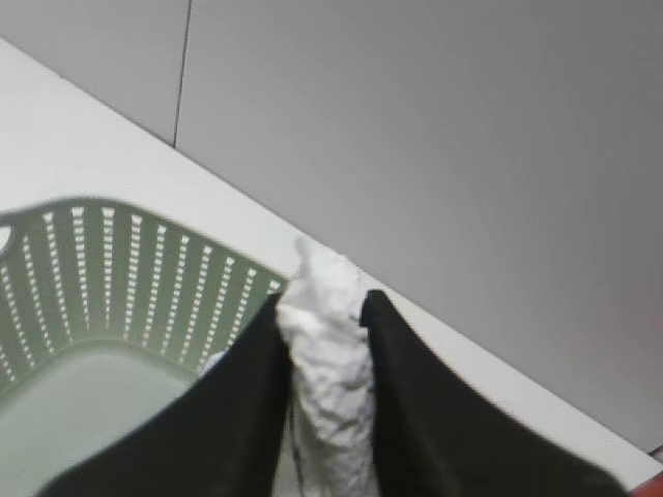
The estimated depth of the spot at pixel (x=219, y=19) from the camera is 14.3 inches.
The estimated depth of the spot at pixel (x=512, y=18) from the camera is 9.8 inches.
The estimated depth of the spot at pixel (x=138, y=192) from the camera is 16.1 inches.
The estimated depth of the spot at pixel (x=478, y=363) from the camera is 14.2 inches.
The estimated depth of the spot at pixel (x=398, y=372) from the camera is 3.3 inches.
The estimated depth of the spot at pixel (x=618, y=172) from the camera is 10.2 inches.
